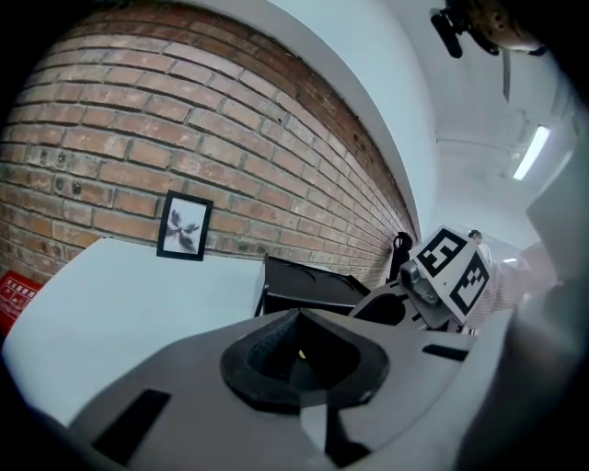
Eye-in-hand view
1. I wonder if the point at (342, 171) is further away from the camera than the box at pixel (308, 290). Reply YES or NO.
YES
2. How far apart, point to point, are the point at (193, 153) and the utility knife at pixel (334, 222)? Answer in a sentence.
I'd need a view that shows the utility knife, and this one doesn't.
